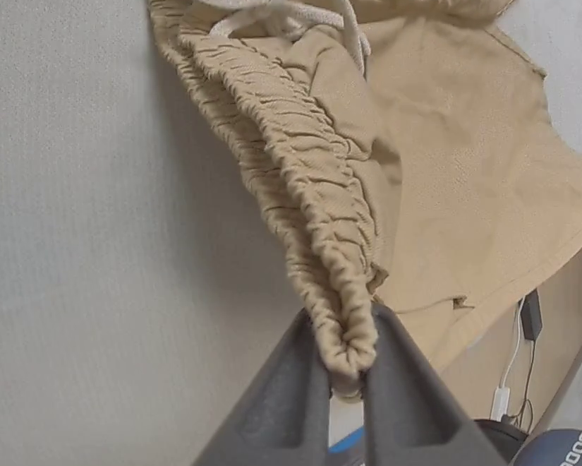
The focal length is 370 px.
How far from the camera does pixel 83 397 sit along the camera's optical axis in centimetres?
14.4

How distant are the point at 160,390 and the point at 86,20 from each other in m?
0.163

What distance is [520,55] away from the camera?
0.352 m

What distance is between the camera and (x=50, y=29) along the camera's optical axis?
121mm

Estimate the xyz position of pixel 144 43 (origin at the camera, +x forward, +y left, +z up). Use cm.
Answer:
(14.4, 6.9, 8.1)

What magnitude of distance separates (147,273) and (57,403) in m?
0.067

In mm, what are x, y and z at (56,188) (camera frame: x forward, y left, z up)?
(132, 92, 12)

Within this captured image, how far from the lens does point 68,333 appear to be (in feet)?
0.458

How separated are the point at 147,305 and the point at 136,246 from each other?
0.083 ft

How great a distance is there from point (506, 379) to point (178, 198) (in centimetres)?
144.7

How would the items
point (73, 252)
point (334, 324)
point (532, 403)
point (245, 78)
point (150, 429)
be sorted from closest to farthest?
point (334, 324) < point (245, 78) < point (73, 252) < point (150, 429) < point (532, 403)

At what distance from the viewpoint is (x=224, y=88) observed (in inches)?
4.51

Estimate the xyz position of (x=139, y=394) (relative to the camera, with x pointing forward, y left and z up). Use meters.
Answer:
(0.157, 0.066, -0.073)

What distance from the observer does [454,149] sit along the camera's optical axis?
0.269 m

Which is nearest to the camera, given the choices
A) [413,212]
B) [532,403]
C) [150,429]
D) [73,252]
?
[73,252]

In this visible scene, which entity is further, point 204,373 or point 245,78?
point 204,373

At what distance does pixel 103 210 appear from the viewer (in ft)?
0.470

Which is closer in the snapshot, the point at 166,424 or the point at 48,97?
the point at 48,97

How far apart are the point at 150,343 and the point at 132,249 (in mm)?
41

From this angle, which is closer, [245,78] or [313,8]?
[245,78]

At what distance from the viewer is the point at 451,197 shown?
0.840ft

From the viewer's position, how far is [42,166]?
0.420 feet

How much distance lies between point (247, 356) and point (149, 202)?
3.47 inches
